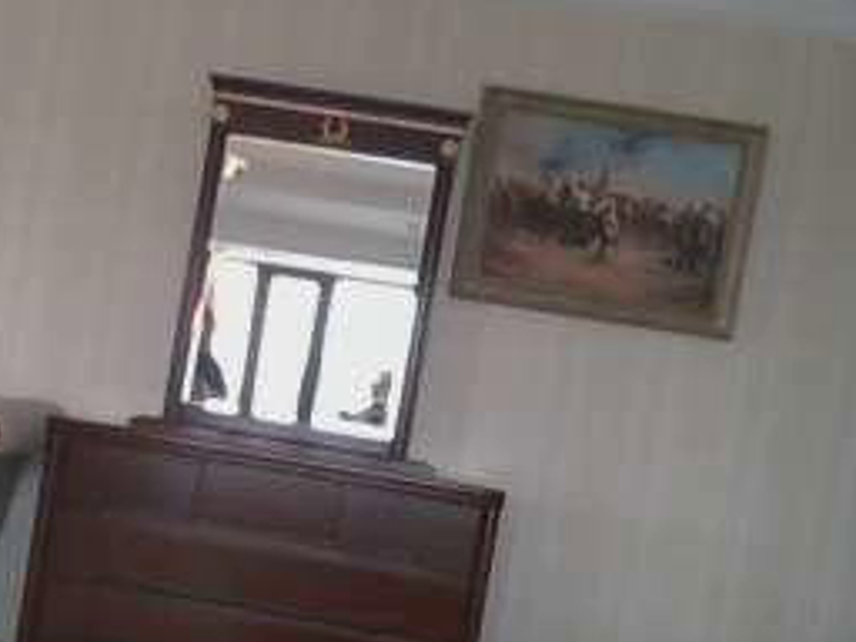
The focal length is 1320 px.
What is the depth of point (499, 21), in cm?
366.4
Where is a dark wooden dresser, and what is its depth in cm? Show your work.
Pixel: (188, 553)
Edges: (37, 530), (483, 605)
Span in the image = √((483 − 37)² + (605 − 530)²) = 452 px
True span ≈ 111.7 cm
Distance = focal length × true span / span in the image = 1320 × 111.7 / 452 = 326.2 cm
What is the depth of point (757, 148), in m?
3.628
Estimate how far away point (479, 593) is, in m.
3.244
